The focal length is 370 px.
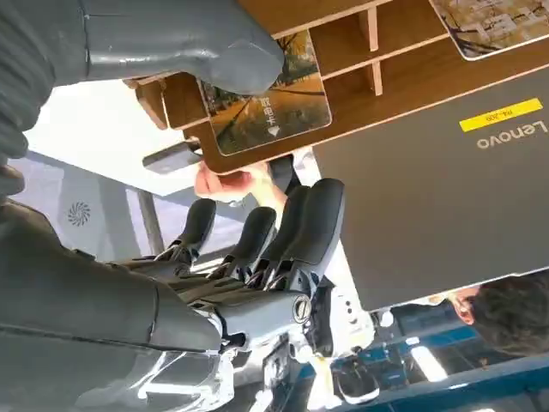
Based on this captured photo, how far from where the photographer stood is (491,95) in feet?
1.15

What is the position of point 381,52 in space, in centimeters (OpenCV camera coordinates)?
(4.6, -6.6, 16.0)

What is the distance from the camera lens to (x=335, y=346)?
1.89m

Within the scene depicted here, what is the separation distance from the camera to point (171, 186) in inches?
24.59

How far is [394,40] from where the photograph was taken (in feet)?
0.53

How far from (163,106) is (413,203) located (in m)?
0.24

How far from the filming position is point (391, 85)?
0.18 metres

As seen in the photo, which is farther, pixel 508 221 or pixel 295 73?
pixel 508 221

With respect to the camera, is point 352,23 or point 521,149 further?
point 521,149

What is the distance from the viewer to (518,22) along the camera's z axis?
0.12 metres

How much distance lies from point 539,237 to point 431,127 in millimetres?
132

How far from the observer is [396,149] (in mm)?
356

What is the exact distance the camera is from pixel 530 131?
1.078 ft

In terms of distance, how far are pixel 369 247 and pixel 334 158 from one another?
96 mm

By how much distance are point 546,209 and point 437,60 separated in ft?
0.67

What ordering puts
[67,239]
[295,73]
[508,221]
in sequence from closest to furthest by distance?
1. [295,73]
2. [508,221]
3. [67,239]

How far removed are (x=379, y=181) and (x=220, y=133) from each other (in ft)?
0.72

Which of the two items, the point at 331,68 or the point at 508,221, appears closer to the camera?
the point at 331,68

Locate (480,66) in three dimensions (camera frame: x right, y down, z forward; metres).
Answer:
(0.099, -0.067, 0.176)

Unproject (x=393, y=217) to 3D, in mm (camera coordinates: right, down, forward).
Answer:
(108, 11, 336)

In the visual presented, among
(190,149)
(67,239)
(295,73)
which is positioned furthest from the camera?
(67,239)

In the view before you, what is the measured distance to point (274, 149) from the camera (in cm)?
19.0

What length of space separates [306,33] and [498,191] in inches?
9.78
